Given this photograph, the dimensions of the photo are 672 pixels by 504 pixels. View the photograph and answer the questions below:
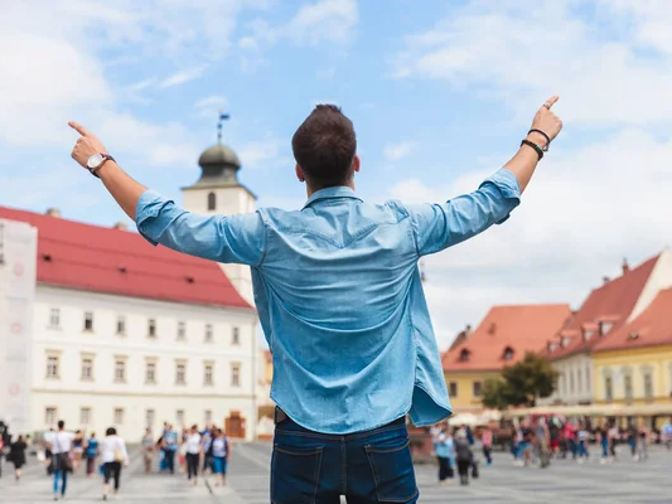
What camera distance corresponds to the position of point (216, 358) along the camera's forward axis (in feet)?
261

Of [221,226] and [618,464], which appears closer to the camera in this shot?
[221,226]

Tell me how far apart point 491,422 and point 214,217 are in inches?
3014

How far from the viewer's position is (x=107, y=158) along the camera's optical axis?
3.16 meters

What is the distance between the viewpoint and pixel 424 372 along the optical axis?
3.02m

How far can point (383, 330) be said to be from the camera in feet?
9.64

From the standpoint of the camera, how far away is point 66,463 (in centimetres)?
2283

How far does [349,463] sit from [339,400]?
175 mm

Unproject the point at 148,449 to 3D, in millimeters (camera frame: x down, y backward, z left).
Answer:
(6570, -35393, 6254)

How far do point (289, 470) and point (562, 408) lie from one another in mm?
59160

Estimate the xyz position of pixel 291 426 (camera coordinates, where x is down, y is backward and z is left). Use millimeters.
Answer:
(486, -2954, 123)

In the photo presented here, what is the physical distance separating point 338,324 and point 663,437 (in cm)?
6077

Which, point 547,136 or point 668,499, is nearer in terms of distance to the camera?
point 547,136

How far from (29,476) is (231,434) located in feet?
151

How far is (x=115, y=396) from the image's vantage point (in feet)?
240

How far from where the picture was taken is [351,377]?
114 inches

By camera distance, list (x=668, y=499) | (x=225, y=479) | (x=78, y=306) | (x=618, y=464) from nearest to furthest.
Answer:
(x=668, y=499)
(x=225, y=479)
(x=618, y=464)
(x=78, y=306)

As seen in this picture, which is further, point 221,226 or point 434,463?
point 434,463

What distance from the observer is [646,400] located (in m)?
72.3

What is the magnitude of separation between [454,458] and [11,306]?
1444 inches

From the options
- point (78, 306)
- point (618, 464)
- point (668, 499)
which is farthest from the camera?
point (78, 306)

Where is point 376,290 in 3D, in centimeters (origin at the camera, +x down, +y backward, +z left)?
(11, -294, -11)

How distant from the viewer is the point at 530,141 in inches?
130
